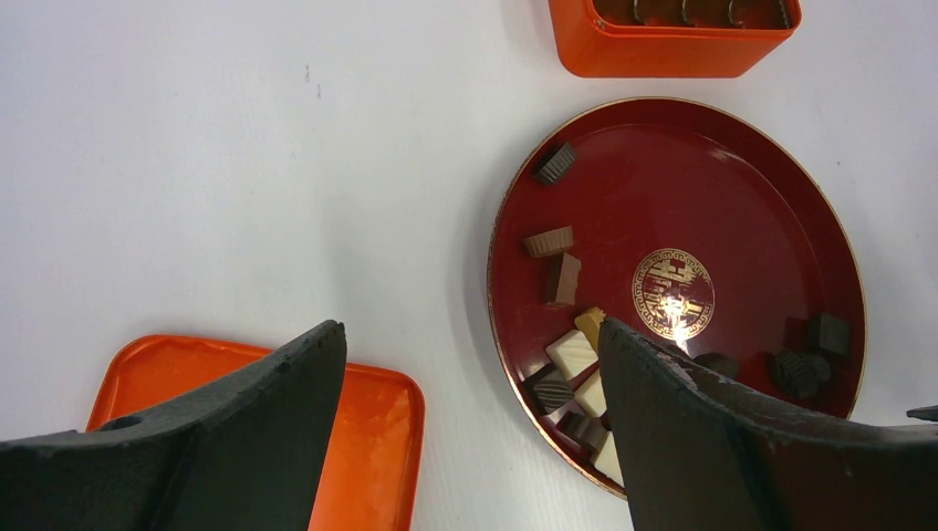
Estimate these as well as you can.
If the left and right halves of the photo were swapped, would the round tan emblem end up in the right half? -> no
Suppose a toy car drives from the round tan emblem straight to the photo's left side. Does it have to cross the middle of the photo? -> yes
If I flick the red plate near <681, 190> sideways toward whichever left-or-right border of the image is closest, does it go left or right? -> right
